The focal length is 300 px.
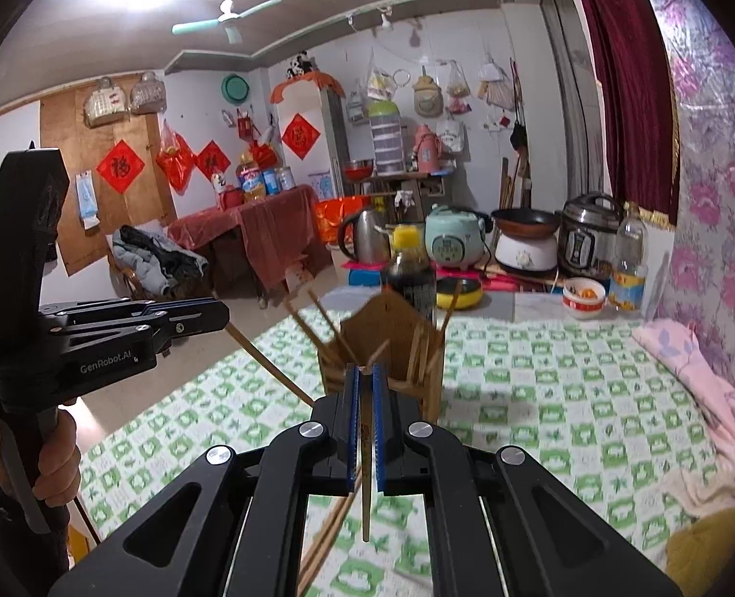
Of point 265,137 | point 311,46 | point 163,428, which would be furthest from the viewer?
point 265,137

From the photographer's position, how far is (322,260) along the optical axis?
8.447 feet

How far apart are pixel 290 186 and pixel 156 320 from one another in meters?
2.198

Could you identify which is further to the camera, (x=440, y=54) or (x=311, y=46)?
(x=311, y=46)

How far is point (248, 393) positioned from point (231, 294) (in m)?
2.181

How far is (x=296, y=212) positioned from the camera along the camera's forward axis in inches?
82.70

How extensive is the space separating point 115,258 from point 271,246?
113.7 centimetres

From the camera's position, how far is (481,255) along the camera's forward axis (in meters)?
1.006

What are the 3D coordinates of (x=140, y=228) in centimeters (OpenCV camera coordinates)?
(-171.1, -52.6, 171.1)

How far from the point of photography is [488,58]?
5.329 ft

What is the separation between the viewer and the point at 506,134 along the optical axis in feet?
6.280

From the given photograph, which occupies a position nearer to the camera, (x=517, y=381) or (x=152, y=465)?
(x=152, y=465)

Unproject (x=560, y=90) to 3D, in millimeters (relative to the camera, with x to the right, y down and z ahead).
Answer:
(1390, -1491, 1404)

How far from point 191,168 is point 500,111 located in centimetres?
265.7

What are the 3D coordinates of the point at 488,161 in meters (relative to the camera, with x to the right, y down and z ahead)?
(0.988, -1.111, 2.099)

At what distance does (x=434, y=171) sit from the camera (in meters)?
2.007

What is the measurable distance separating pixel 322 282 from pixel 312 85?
1.718 m

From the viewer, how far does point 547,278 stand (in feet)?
2.759

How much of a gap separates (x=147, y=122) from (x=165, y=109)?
221mm

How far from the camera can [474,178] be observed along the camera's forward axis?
222.2 centimetres

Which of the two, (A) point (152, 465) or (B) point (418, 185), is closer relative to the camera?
(A) point (152, 465)

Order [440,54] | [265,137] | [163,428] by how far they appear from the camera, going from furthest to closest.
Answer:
[265,137] → [440,54] → [163,428]

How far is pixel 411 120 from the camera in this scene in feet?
7.157
